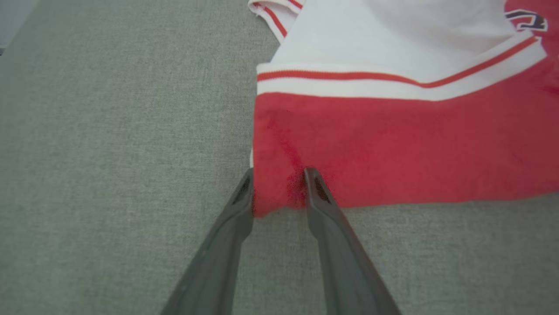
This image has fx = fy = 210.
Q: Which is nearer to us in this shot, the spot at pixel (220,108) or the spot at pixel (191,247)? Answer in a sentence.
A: The spot at pixel (191,247) is in front.
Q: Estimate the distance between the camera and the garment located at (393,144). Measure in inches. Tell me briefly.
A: Approximately 4.2 inches.
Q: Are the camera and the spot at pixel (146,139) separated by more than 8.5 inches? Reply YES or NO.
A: NO.
